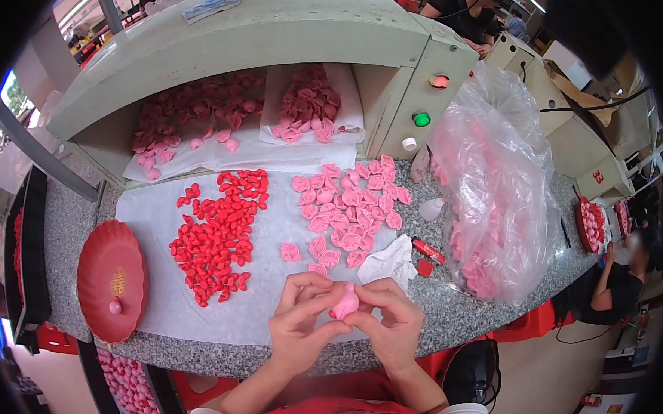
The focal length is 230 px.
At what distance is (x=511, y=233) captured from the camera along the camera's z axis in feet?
1.013

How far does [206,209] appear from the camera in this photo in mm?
369

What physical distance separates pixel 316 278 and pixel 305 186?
0.207 metres

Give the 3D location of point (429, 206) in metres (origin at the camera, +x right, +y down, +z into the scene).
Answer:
(0.175, -0.003, 0.387)

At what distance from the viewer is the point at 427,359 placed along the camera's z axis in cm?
54.5

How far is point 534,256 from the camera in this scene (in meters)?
0.267

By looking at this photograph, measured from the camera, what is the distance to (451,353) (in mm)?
504

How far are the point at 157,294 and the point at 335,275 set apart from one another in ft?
1.102

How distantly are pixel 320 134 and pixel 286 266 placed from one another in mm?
254

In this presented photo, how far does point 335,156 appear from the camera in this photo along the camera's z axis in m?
0.429

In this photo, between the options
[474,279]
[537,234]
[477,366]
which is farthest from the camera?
[477,366]

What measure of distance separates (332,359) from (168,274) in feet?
1.063

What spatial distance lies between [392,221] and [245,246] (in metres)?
0.255

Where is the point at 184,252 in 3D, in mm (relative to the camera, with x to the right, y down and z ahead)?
(-255, 73, 333)

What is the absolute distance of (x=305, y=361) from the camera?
0.663 ft

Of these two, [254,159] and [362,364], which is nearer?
[362,364]

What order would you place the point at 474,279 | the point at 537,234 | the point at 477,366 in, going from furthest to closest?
the point at 477,366 → the point at 474,279 → the point at 537,234

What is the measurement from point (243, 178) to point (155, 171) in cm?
21.3

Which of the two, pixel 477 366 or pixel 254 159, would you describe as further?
pixel 477 366

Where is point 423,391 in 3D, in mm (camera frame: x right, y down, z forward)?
(139, 265, 233)

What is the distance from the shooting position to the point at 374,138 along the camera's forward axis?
384 mm

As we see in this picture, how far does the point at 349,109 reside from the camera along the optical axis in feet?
1.417

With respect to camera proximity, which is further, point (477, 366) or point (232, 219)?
point (477, 366)
